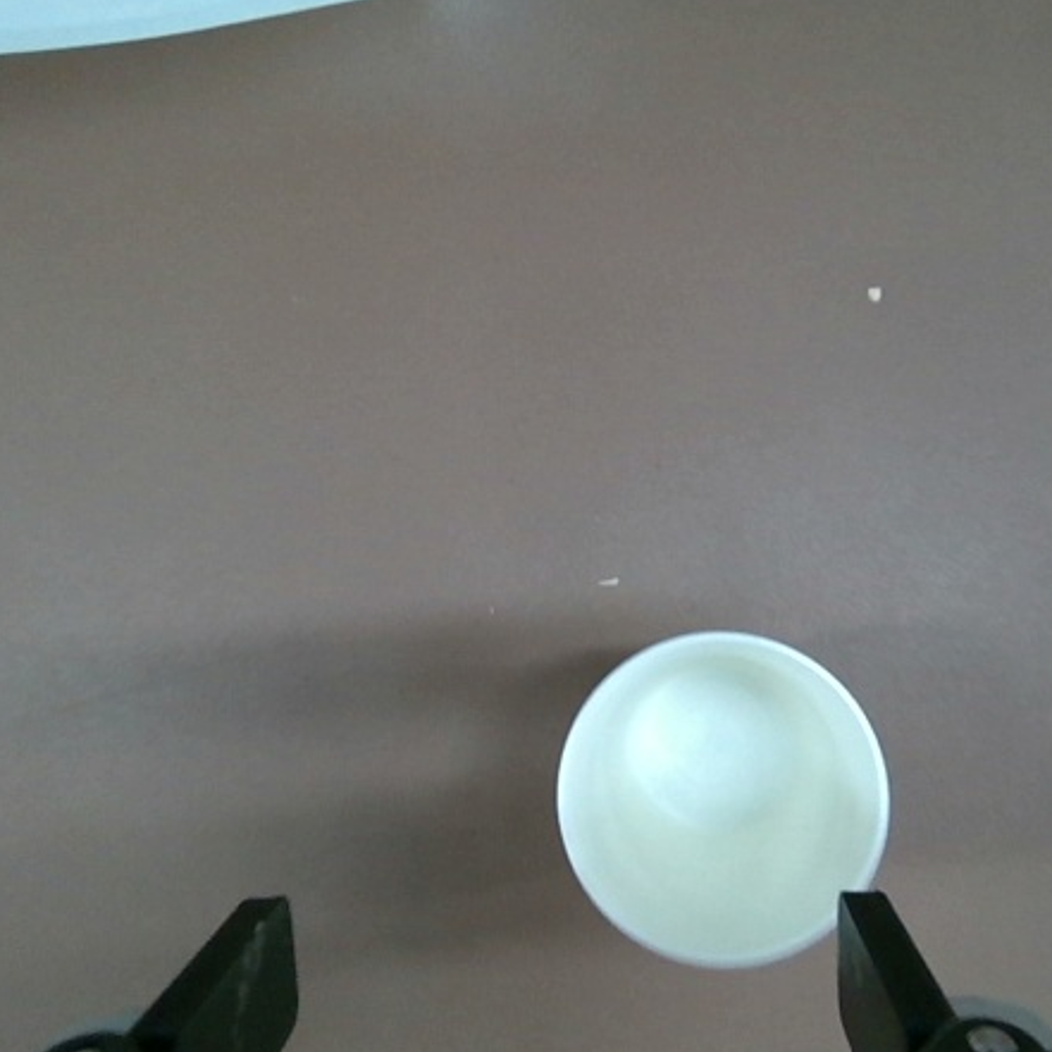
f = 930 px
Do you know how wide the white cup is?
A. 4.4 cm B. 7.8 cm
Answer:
B
